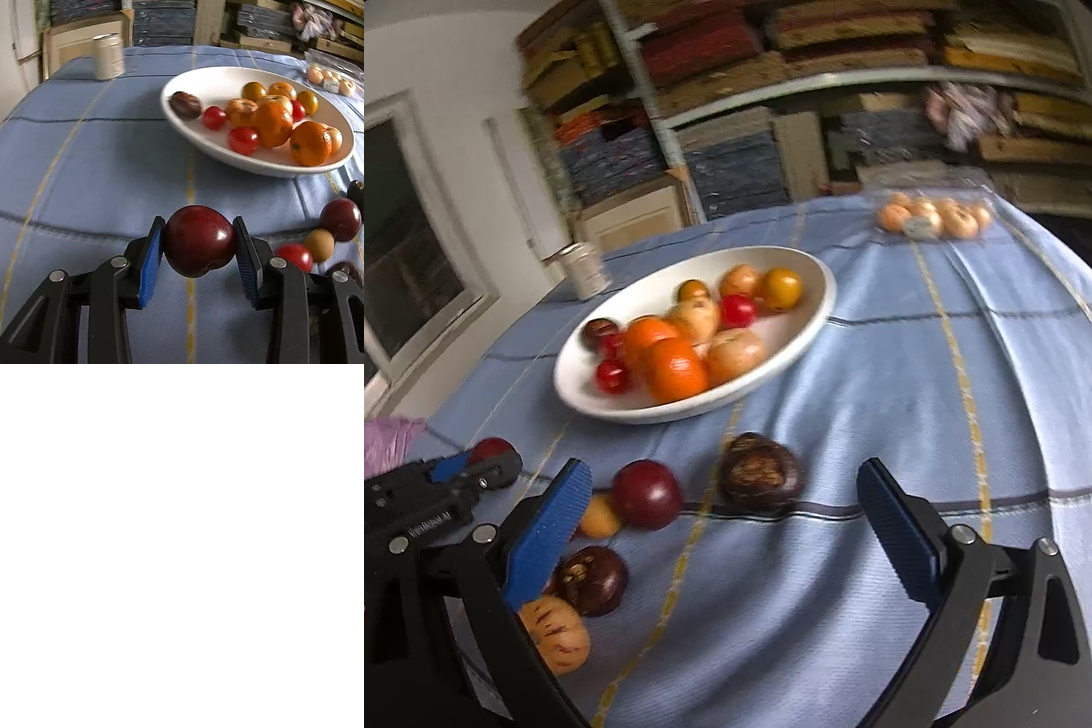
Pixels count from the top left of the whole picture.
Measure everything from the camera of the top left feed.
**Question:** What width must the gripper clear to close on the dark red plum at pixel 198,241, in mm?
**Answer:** About 39 millimetres

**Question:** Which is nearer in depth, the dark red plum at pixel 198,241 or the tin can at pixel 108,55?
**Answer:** The dark red plum

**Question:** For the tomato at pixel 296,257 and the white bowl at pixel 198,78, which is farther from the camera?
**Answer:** The white bowl

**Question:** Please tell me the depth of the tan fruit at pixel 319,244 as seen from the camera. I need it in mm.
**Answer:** About 134 millimetres

